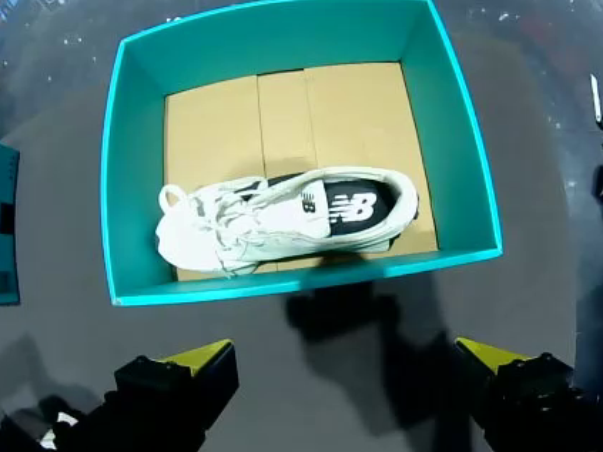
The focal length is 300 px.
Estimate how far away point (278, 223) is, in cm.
27.4
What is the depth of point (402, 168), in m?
0.389
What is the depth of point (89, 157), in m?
0.344
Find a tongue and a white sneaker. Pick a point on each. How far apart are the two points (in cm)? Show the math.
Tongue: at (301, 214), depth ≈ 27.1 cm
White sneaker: at (234, 226), depth ≈ 27.7 cm
Offset in the image plane ≈ 6.7 cm
Depth offset = 27.7 - 27.1 = 0.6 cm
Distance = √(offset in the image plane² + depth offset²) = √(6.7² + 0.6²) = 6.7 cm
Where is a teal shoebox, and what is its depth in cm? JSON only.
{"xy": [272, 36], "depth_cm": 30.1}
